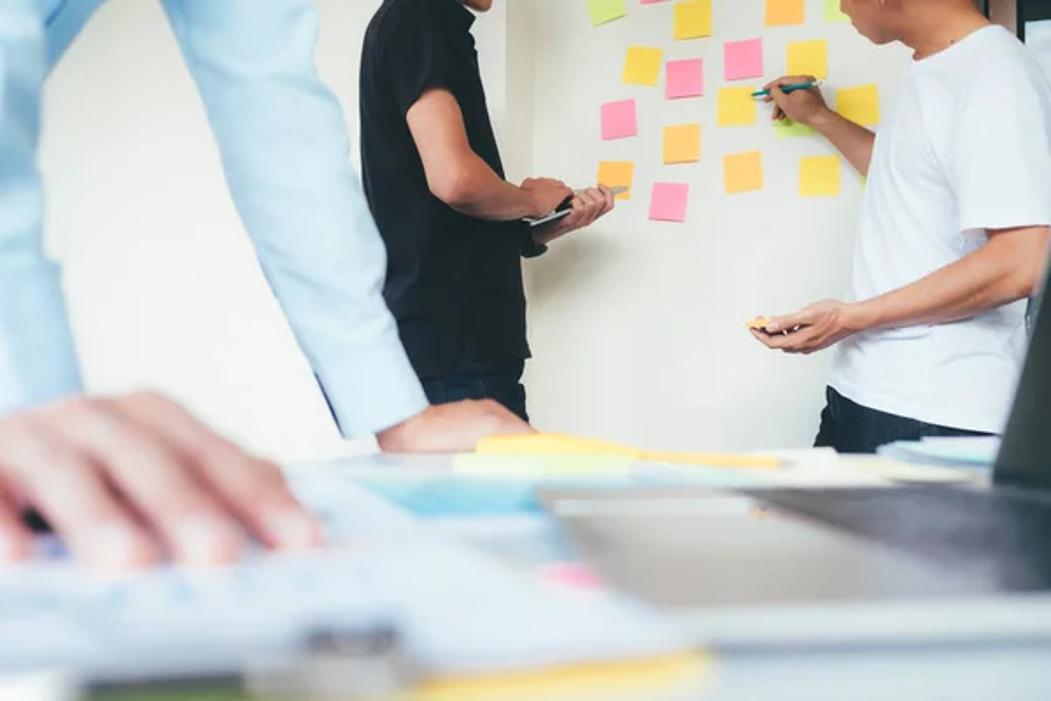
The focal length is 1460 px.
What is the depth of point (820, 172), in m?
2.926
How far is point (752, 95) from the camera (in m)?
2.952
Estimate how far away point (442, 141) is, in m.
2.399
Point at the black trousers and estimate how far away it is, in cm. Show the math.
Pixel: (871, 426)
Endpoints: (822, 423), (981, 435)
Span in pixels = sqrt((981 - 822)^2 + (435 - 423)^2) = 159 px
Physical span: about 27.0 cm
Distance = focal length * physical span / span in pixels = 1460 * 27.0 / 159 = 247.9 cm
